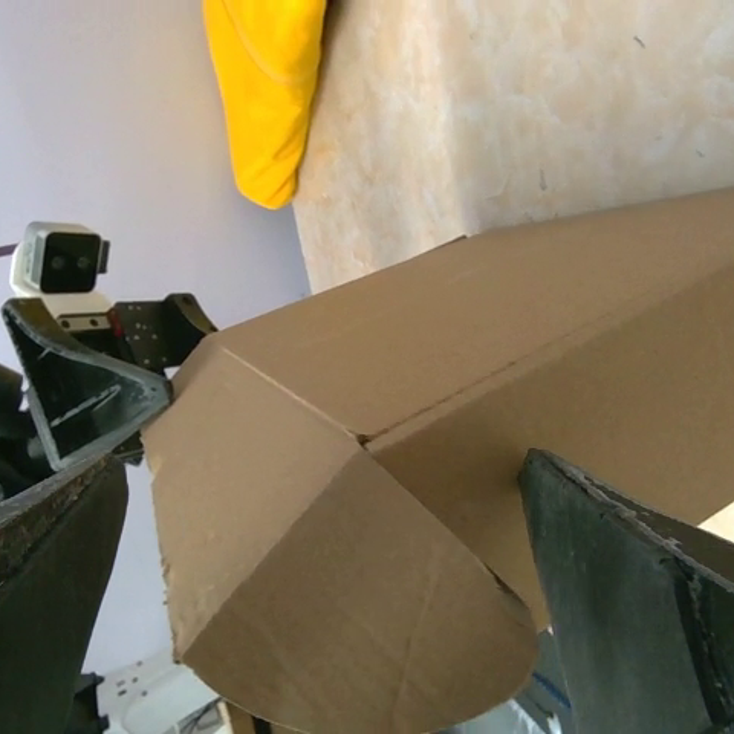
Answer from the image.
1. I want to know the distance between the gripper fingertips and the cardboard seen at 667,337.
Distance is 8.5 cm.
